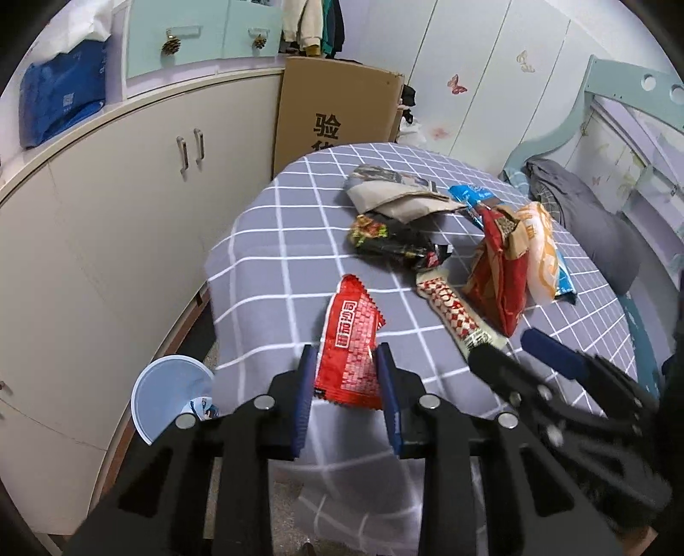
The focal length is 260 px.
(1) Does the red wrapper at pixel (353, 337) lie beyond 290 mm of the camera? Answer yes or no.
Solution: no
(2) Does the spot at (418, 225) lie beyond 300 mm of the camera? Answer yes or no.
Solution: no
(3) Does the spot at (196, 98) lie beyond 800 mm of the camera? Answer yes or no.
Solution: no
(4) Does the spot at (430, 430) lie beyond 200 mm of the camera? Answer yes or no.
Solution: no
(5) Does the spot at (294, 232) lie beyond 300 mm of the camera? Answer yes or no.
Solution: no
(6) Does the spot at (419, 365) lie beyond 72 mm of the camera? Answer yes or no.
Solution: yes
